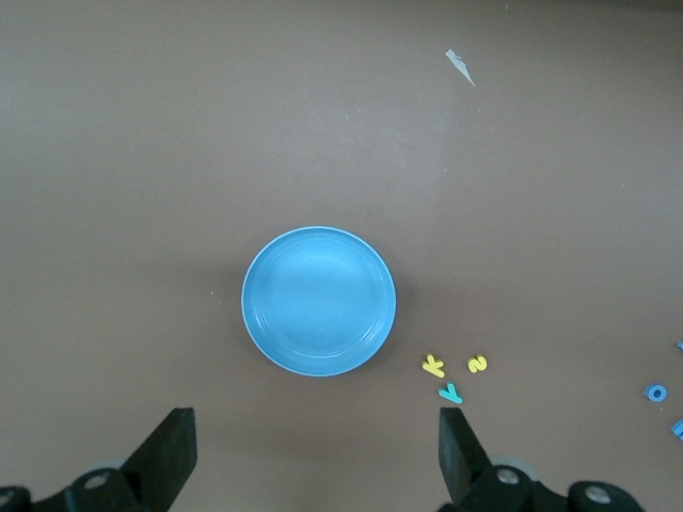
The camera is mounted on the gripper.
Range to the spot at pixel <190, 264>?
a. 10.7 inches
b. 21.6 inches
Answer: b
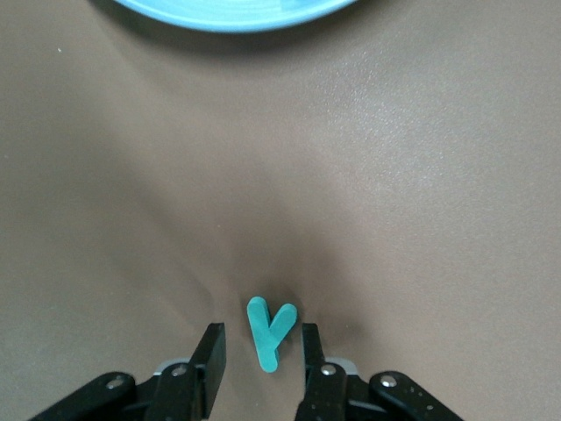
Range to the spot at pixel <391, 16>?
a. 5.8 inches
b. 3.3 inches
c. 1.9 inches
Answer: a
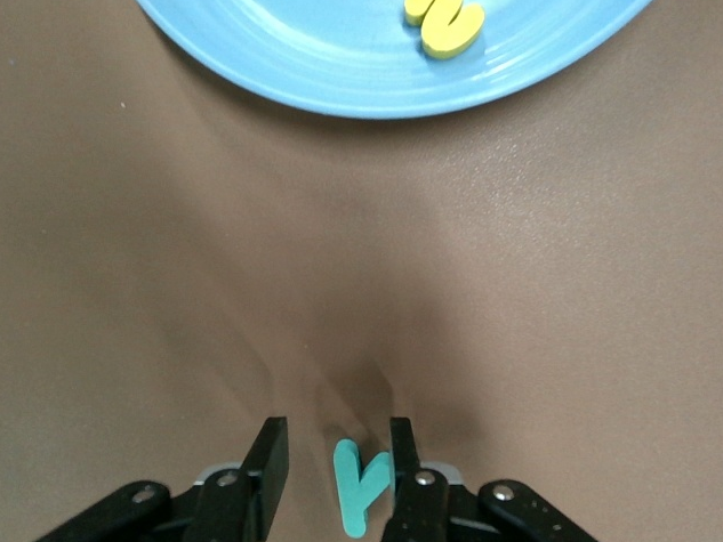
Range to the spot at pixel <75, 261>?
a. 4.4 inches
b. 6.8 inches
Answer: b
